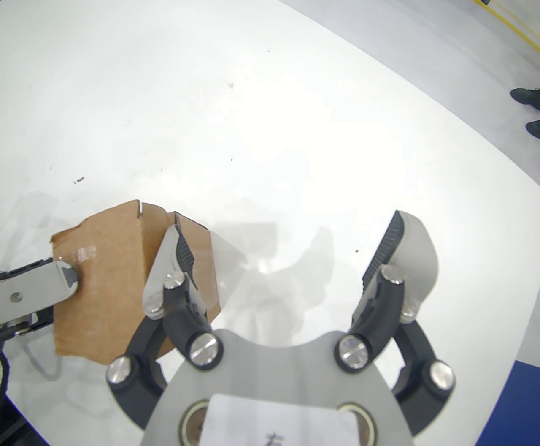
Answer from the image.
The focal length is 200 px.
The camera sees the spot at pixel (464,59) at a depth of 125.8 centimeters.
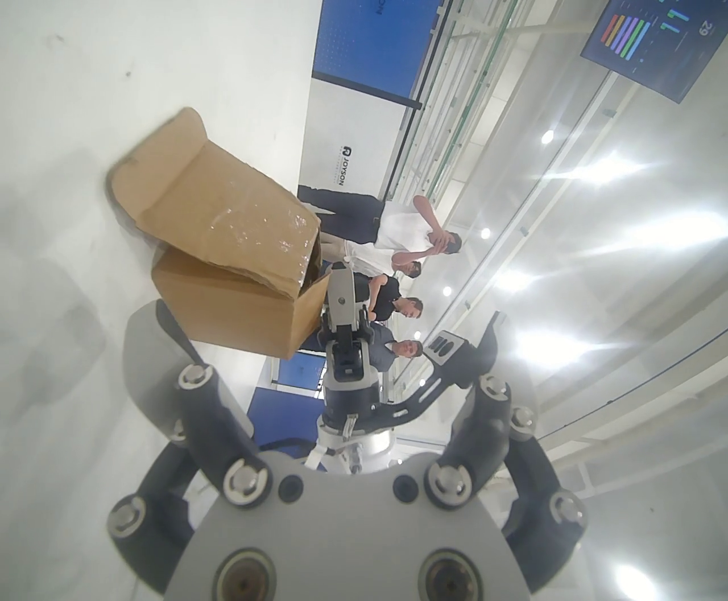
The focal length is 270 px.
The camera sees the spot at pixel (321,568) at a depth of 4.7 centimeters.
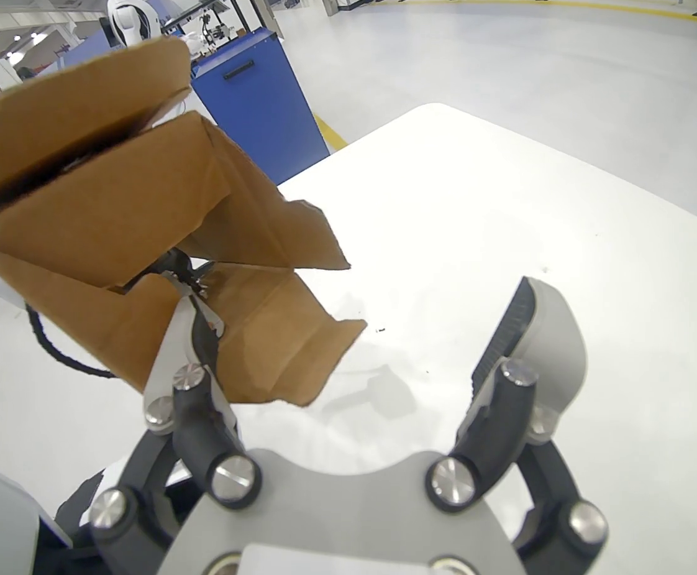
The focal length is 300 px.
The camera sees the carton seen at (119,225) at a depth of 9.4 centimeters.
